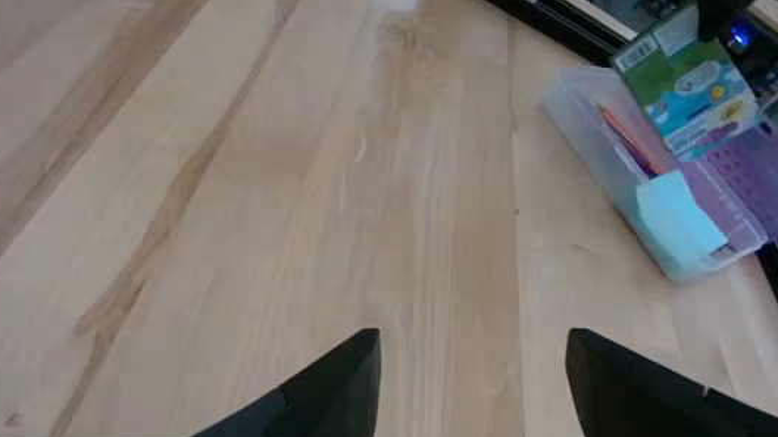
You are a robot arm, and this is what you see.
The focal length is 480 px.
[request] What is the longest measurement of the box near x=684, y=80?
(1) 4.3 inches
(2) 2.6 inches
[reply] (1)
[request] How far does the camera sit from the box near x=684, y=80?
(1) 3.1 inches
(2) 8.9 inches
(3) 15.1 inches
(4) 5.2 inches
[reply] (3)
